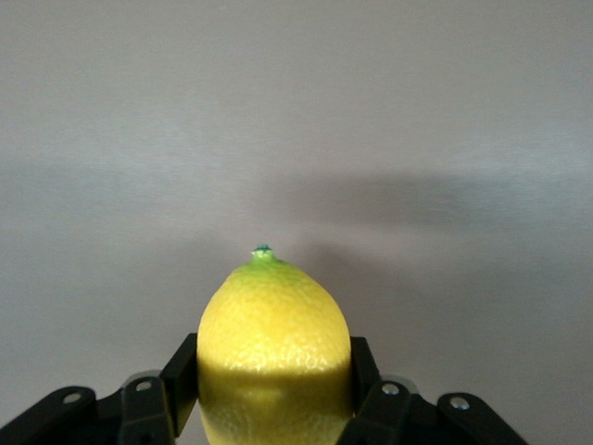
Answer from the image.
At what distance from the camera does the spot at (381, 249) appear? (in inches) Just the number. -> 8.6
Is it the case that the spot at (197, 390) is closer to the camera than the spot at (337, 69)? -> yes
What is the direct line distance between the spot at (192, 22) and the spot at (337, 69)? (in inches) Just the number. -> 3.4
How far off is the spot at (192, 22) from whoever took this picture? (in inches) Just the number. -> 8.0
Guess how far the spot at (141, 197) is from the lens. (in inches) Just the number. -> 8.5
